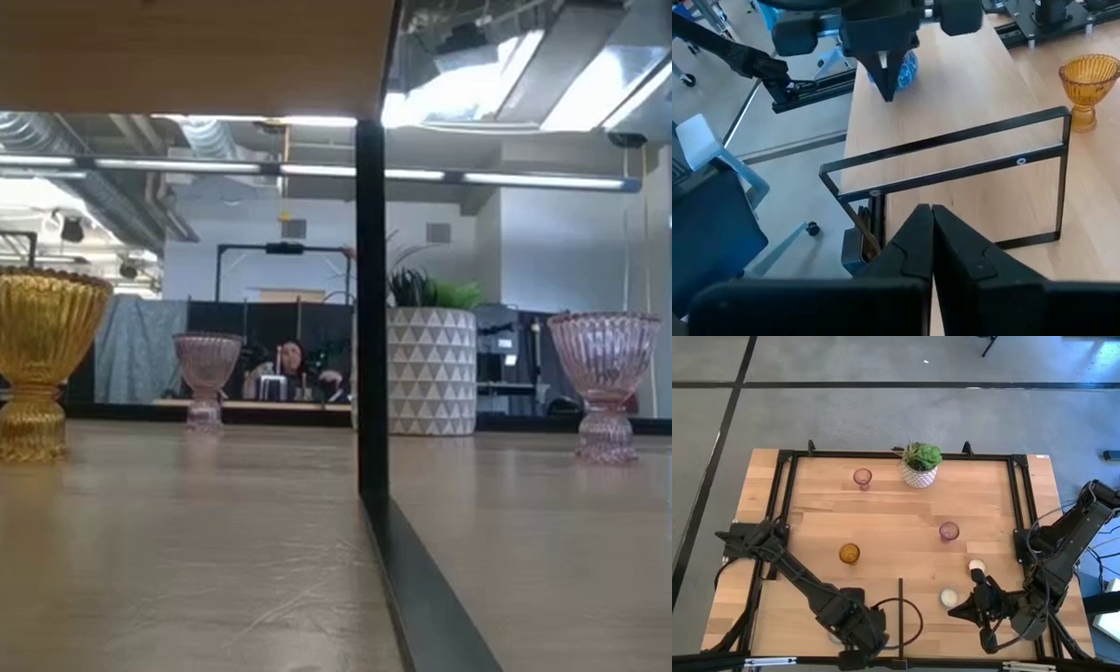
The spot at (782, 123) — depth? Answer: About 238 centimeters from the camera.
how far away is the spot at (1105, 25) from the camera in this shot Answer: The camera is 57 centimeters from the spot at (1105, 25).
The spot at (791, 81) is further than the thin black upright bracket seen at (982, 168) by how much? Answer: Roughly 46 centimeters.
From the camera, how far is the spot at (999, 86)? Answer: 31 centimeters, roughly.
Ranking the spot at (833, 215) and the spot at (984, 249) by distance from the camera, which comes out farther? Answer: My answer is the spot at (833, 215).
